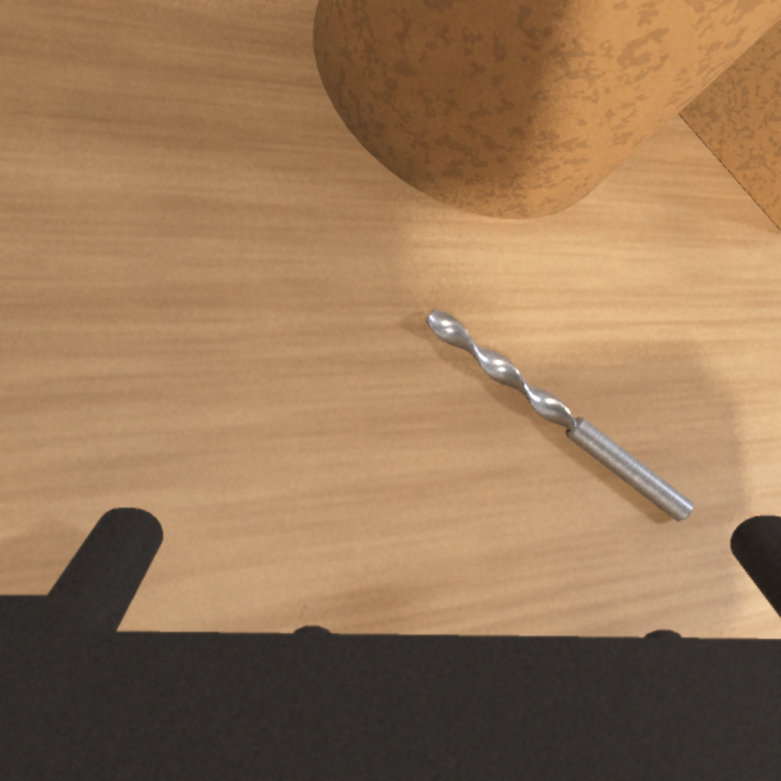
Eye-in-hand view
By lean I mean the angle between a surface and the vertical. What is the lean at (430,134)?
Approximately 3°.
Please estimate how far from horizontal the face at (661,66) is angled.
Approximately 88°.
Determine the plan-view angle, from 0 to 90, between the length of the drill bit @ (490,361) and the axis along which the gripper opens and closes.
Approximately 32°.
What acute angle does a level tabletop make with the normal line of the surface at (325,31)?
Approximately 2°.
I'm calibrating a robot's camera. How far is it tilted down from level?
Approximately 60°.
